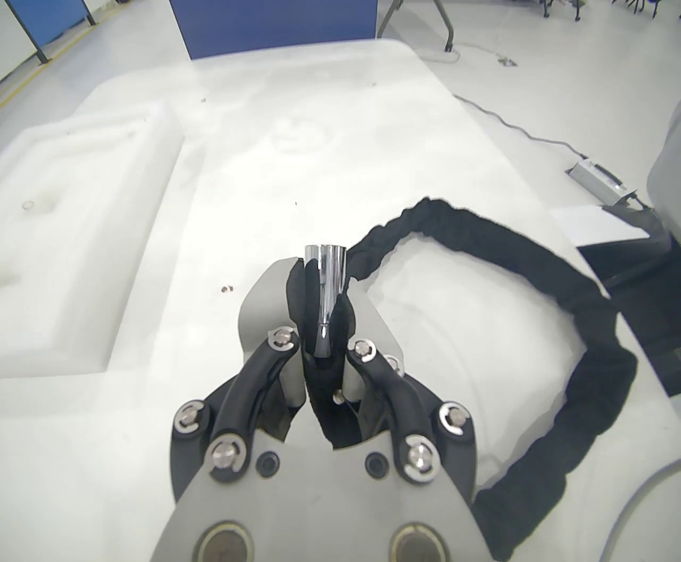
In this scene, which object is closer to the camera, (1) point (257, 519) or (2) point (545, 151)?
(1) point (257, 519)

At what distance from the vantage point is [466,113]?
12.46 inches

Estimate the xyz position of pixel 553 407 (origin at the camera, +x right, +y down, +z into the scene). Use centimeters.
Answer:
(13.6, 7.2, 14.3)

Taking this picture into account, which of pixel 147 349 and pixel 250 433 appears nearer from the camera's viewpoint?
pixel 250 433

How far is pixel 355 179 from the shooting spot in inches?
10.17

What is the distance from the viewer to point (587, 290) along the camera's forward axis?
0.506 ft

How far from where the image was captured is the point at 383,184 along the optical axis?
9.92 inches

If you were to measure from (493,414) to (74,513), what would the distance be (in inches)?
9.68

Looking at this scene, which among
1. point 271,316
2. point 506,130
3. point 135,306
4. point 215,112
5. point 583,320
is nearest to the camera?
point 271,316

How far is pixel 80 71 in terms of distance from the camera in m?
2.166

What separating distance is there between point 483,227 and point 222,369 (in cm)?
21.2

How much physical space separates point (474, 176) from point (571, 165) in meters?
1.485

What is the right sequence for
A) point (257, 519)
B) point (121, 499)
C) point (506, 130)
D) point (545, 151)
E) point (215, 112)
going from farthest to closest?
point (506, 130) > point (545, 151) > point (215, 112) > point (121, 499) > point (257, 519)

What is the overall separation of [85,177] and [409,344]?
335mm

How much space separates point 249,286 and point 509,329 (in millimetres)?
190

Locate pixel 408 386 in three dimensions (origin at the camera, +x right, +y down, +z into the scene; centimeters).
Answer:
(2.5, 3.0, 7.7)

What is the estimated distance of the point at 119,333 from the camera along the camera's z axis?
0.182 meters

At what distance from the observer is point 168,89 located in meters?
0.403

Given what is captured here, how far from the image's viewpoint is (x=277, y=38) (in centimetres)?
49.1

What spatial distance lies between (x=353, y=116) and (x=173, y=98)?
0.291 meters

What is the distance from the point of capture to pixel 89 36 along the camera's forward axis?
113.09 inches

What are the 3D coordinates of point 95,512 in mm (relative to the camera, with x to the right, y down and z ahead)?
(-128, 126, 124)

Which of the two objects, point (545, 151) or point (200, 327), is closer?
point (200, 327)
